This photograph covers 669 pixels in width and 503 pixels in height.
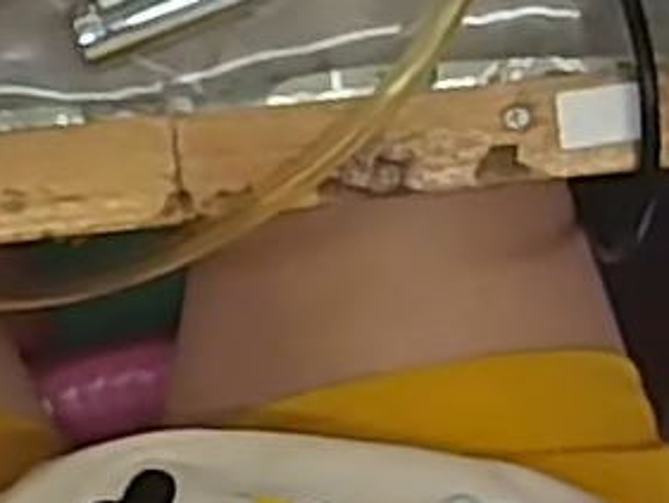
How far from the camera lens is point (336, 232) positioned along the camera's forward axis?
53.4 centimetres

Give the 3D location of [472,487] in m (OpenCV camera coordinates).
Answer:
(0.044, 0.076, 0.493)

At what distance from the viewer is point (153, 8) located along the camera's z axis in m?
0.417

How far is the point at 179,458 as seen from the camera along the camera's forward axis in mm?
486

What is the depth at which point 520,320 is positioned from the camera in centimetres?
56.7

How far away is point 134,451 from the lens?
0.495 metres

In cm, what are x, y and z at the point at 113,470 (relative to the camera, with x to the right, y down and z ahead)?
(-7.0, 6.9, 49.3)

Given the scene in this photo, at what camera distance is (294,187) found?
1.342 feet

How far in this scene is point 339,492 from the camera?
48.6 cm

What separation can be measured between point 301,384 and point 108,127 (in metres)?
0.164

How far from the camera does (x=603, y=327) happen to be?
0.582 meters

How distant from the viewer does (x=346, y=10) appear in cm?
43.5

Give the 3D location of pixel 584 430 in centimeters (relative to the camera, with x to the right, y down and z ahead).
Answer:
(9.2, 6.6, 56.1)
